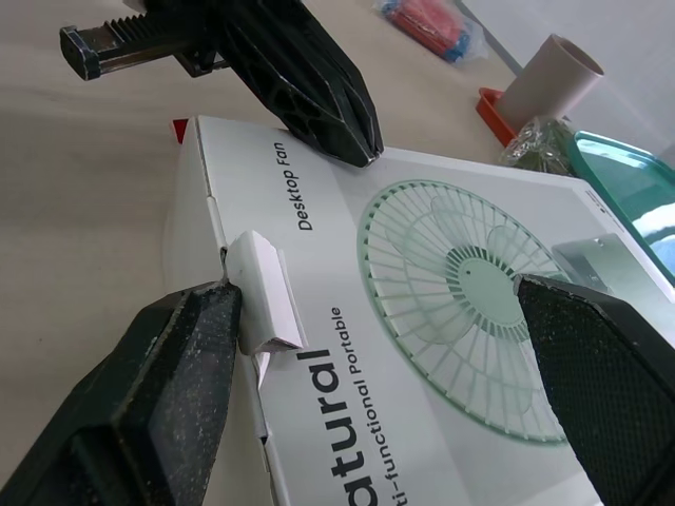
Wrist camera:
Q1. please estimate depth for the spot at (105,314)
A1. The camera is separated from the spot at (105,314) by 16.6 centimeters.

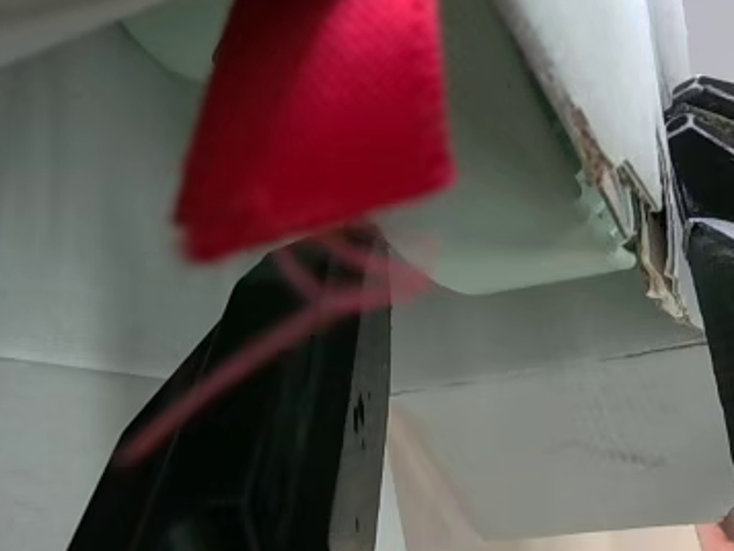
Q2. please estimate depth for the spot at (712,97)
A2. The camera is separated from the spot at (712,97) by 12.5 centimeters.

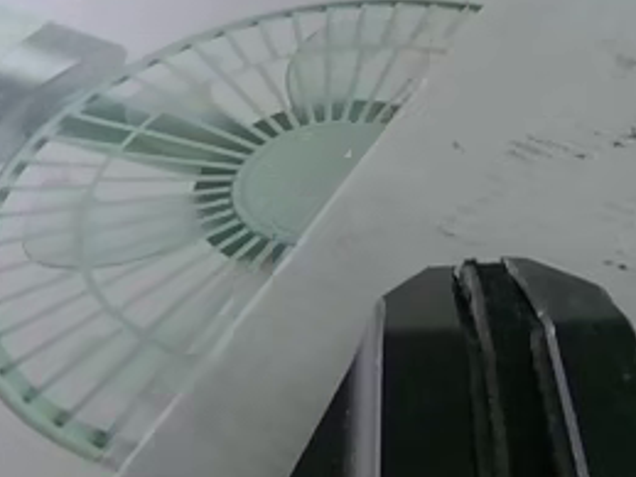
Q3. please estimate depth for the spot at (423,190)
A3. The camera is separated from the spot at (423,190) by 13.4 centimeters.

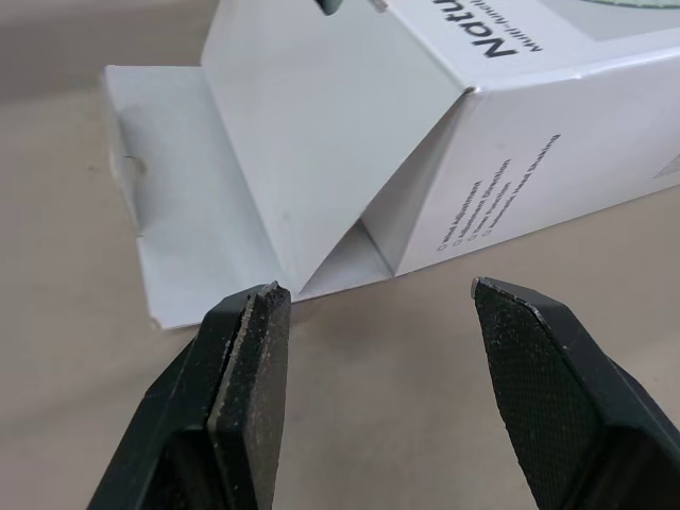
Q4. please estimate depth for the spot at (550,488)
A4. The camera is separated from the spot at (550,488) by 6.9 centimeters.

